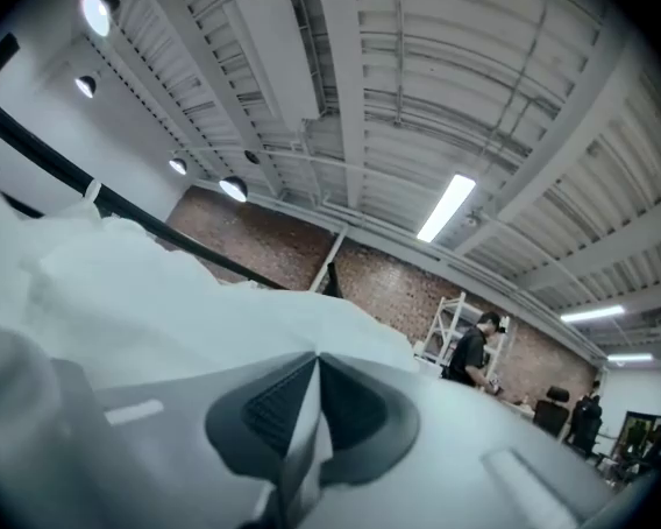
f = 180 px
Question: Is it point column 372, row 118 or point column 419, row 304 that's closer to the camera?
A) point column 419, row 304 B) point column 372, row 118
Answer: B

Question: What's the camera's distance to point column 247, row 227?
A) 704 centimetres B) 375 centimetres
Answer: B

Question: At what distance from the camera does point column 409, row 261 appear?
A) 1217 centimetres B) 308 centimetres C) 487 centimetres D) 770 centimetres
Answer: B

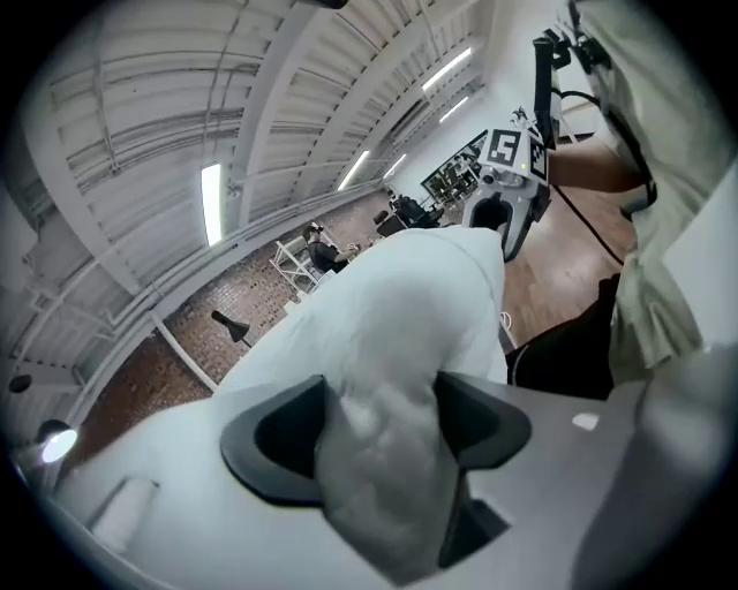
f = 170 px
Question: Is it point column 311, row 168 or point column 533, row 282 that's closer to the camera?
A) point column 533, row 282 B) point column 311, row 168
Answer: A

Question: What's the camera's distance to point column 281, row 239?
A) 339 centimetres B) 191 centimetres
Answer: A

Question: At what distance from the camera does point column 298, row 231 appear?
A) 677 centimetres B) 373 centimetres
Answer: B

